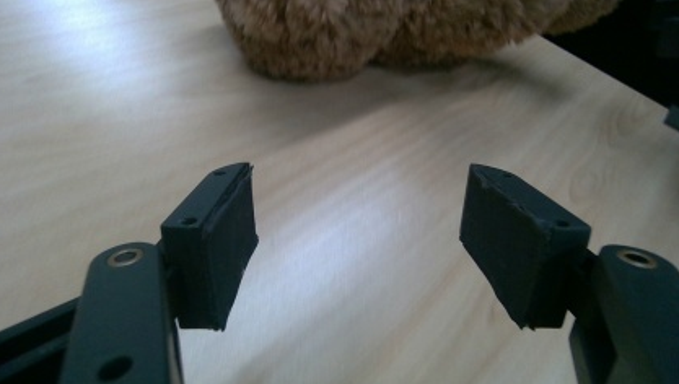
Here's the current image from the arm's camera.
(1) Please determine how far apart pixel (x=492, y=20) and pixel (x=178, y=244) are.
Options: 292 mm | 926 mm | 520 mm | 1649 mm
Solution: 292 mm
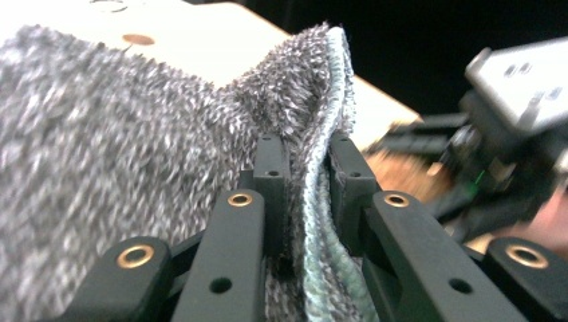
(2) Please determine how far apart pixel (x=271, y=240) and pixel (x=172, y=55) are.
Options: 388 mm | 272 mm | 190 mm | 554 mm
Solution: 388 mm
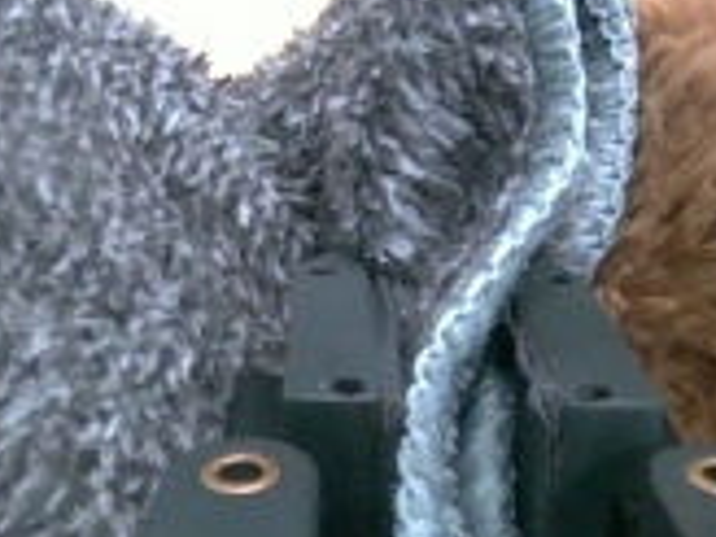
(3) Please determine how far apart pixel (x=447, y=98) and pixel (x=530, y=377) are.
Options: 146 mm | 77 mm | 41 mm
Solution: 41 mm
